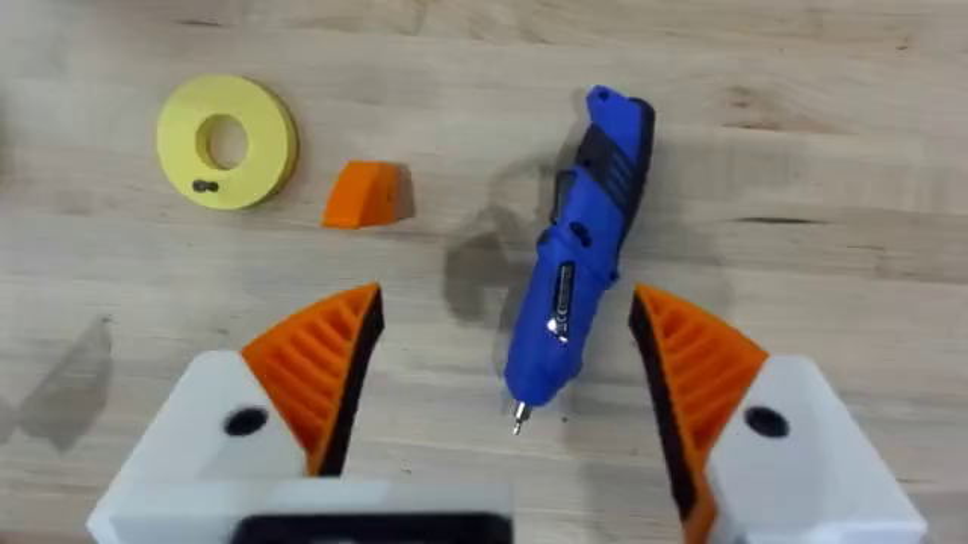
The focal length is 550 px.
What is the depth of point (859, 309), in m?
0.374
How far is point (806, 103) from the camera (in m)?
0.360
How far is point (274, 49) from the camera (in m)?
0.374
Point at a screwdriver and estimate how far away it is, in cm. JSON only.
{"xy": [584, 247], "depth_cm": 33.9}
